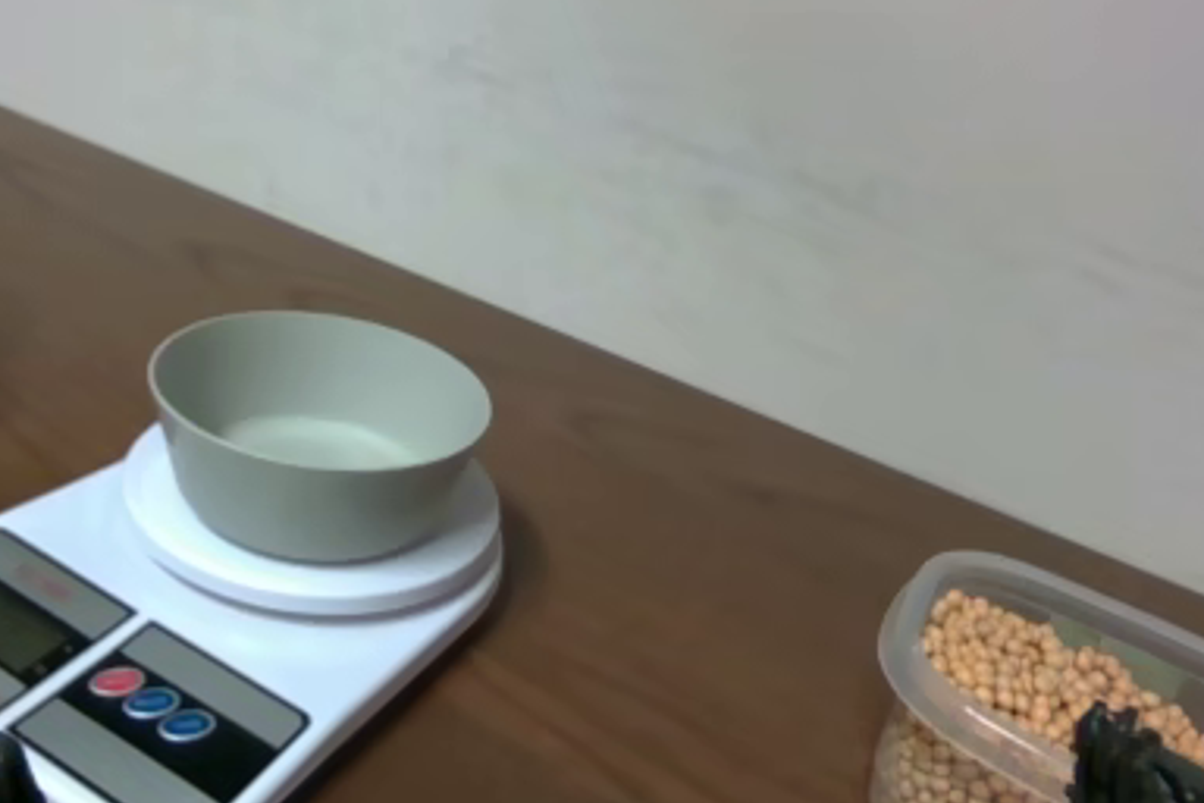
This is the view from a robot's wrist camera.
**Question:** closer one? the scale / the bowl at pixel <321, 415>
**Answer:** scale

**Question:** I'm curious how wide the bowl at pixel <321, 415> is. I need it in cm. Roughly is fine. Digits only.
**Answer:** 11

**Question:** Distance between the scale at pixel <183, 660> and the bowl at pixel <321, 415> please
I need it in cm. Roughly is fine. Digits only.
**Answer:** 13

